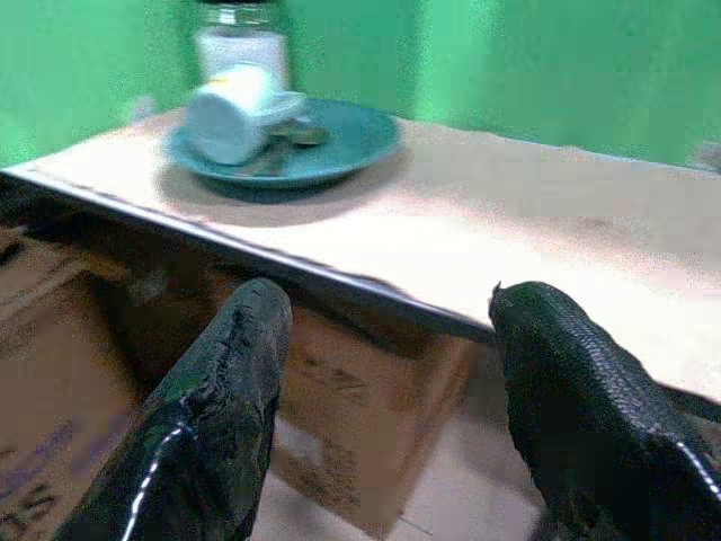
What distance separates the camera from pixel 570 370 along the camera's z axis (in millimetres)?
68

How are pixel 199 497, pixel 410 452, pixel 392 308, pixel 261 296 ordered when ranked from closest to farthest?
1. pixel 199 497
2. pixel 261 296
3. pixel 392 308
4. pixel 410 452

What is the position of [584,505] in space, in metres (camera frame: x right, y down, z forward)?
(0.032, 0.035, 0.066)

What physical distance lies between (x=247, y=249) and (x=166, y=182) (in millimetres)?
138

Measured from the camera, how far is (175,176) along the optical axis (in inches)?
16.42

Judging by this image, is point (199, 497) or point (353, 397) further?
point (353, 397)

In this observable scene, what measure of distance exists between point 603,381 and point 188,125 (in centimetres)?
43.0

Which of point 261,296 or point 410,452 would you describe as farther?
point 410,452

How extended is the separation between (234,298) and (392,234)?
260mm

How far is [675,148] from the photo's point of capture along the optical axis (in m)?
0.453

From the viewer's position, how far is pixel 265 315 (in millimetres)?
85

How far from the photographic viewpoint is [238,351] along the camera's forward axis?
0.073 m

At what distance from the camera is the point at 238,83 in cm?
40.2

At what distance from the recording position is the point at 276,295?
0.316ft

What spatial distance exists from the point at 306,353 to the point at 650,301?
39.7cm

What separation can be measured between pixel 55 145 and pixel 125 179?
134 mm

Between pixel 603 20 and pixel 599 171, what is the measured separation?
141 mm

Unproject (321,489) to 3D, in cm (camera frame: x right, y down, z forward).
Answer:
(-6.9, 39.4, 80.3)

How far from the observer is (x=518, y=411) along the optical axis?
87 millimetres

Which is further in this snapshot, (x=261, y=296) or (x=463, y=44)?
(x=463, y=44)

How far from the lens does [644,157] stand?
46.9cm

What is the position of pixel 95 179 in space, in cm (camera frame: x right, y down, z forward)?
(-24.2, -7.8, 41.5)

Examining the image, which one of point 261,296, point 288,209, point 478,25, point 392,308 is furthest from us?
point 478,25
